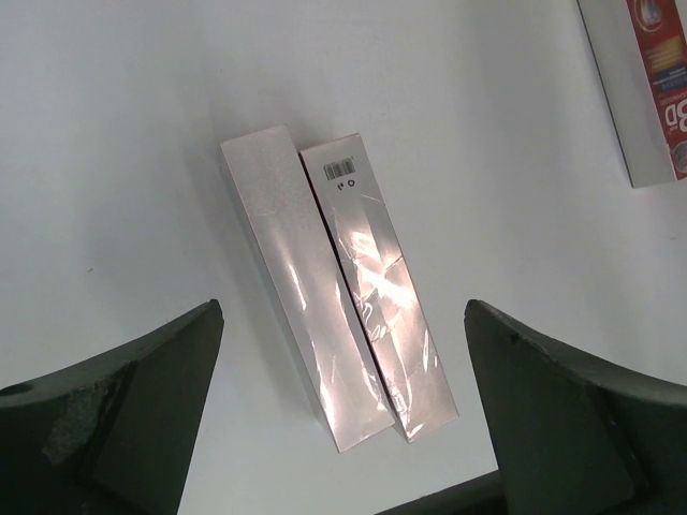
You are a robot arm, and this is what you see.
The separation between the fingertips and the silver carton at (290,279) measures 98 mm.
